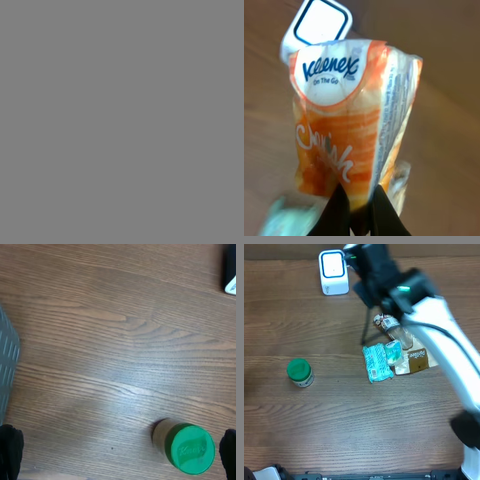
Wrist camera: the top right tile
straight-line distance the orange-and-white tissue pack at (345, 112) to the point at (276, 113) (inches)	13
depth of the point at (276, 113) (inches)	15
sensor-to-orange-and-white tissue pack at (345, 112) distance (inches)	3
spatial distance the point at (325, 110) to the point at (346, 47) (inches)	1
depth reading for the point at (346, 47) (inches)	3
